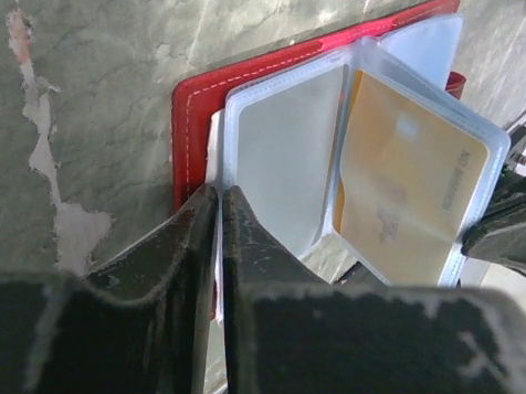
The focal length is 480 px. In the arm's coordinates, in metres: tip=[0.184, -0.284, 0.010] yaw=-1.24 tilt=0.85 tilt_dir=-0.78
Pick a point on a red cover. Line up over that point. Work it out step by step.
Red cover: pixel (197, 106)
Where the gripper would land: (204, 183)
Gap right in the image ≈ -0.004 m
Gap up in the image ≈ 0.031 m
Image right, in the arm's axes = (cos(yaw), sin(yaw)) = (cos(-1.24), sin(-1.24)) = (0.325, -0.946)
Image up, in the arm's axes = (-sin(yaw), cos(yaw)) = (0.946, 0.325)
Move = gap right × image right + gap up × image up = -0.004 × (0.325, -0.946) + 0.031 × (0.946, 0.325) = (0.028, 0.014) m
New position = tip + move = (0.184, -0.284) + (0.028, 0.014) = (0.212, -0.270) m
Length of the move = √(0.028² + 0.014²) = 0.031 m
Lined up already (within 0.02 m)? 0.031 ≥ 0.02, so no
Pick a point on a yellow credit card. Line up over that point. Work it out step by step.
Yellow credit card: pixel (407, 172)
Where the gripper would land: (204, 183)
Gap right in the image ≈ 0.061 m
Gap up in the image ≈ -0.006 m (as if seen from straight overhead; perspective puts the point's pixel above the landing spot)
Image right, in the arm's axes = (cos(yaw), sin(yaw)) = (cos(-1.24), sin(-1.24)) = (0.325, -0.946)
Image up, in the arm's axes = (-sin(yaw), cos(yaw)) = (0.946, 0.325)
Move = gap right × image right + gap up × image up = 0.061 × (0.325, -0.946) + (-0.006) × (0.946, 0.325) = (0.014, -0.060) m
New position = tip + move = (0.184, -0.284) + (0.014, -0.060) = (0.198, -0.344) m
Length of the move = √(0.014² + (-0.060)²) = 0.062 m
Lined up already (within 0.02 m)? 0.062 ≥ 0.02, so no
